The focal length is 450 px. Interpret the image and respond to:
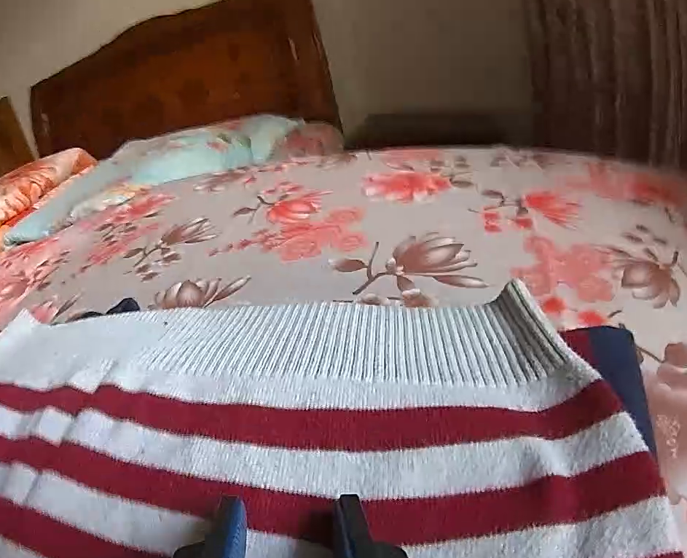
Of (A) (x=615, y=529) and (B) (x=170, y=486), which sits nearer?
(A) (x=615, y=529)

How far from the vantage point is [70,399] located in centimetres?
16.6

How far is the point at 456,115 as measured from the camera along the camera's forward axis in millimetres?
1597

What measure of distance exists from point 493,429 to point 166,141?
1272 mm

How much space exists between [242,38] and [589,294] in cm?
170.8

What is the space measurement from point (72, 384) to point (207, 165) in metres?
0.990

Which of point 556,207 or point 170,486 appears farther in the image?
point 556,207

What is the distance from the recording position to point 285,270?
281 mm

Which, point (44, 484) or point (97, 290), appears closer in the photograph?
point (44, 484)

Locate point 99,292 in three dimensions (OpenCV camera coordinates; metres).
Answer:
(-0.187, 0.003, 0.312)

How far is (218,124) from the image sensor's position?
1443 mm

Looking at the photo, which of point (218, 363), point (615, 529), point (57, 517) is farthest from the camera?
point (218, 363)

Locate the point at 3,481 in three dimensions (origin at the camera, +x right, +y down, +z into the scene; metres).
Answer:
(-0.142, 0.077, 0.133)

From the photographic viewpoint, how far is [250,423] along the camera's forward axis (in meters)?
0.146

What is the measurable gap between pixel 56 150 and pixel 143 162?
131.4 centimetres

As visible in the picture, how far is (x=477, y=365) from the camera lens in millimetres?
160

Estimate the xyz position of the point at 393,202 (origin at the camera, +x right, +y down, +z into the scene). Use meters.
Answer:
(0.040, -0.061, 0.348)

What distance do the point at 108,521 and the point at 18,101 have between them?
2679 millimetres

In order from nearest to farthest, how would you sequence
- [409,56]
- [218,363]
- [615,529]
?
[615,529] < [218,363] < [409,56]

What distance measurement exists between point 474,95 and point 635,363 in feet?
5.474

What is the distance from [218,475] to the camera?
129mm

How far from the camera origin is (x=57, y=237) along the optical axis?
0.457 metres

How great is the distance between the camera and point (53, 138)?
188.2 centimetres
